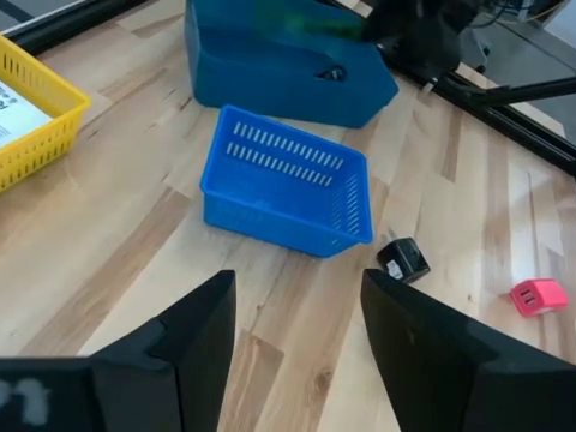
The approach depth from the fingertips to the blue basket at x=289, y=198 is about 29.3 cm.
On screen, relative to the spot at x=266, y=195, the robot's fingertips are lower.
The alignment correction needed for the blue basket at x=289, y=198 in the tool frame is 1.2 cm to the right and 6.3 cm down.
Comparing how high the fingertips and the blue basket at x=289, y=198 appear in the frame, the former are lower.
